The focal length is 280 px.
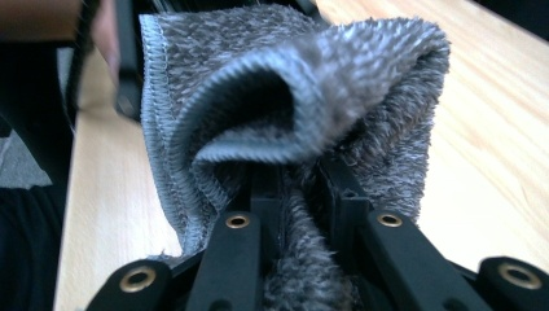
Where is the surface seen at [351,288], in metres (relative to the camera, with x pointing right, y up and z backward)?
(0.020, -0.034, -0.073)

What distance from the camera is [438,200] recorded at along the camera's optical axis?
0.227m

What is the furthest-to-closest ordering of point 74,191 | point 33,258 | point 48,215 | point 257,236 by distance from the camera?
1. point 48,215
2. point 33,258
3. point 74,191
4. point 257,236

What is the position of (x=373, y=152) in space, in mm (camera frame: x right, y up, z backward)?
(35, 1, -100)

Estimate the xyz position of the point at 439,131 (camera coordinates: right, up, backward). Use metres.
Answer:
(0.163, 0.023, -0.276)

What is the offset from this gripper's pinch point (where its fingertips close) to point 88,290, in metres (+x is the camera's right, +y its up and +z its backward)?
(-0.126, -0.079, -0.063)

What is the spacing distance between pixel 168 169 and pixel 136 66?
0.059m

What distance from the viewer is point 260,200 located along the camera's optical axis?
0.244 ft

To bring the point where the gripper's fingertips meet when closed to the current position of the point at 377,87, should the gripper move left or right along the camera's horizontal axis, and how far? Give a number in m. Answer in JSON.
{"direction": "right", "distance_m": 0.018}

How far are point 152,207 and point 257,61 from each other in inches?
7.28

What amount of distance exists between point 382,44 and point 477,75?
0.351 metres

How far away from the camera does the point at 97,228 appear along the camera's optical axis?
0.660 ft

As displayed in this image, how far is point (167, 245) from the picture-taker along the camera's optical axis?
0.643ft

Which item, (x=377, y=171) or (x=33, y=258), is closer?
(x=377, y=171)

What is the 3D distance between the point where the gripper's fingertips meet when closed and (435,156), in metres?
0.200

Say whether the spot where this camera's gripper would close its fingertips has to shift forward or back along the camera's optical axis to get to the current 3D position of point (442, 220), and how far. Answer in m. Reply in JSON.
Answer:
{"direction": "forward", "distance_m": 0.103}

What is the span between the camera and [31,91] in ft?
1.035

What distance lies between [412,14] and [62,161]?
558 millimetres

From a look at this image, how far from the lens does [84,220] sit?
20.5 cm

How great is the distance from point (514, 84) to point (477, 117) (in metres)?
0.092

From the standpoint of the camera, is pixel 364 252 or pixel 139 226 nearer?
pixel 364 252

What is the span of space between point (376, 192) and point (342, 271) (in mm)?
46

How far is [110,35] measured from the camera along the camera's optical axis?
13.2cm

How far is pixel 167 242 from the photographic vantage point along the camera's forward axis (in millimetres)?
197

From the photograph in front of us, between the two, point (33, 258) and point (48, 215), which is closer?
point (33, 258)

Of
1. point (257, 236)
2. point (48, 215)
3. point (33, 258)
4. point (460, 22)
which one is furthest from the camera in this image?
point (460, 22)

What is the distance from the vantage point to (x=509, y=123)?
0.287 m
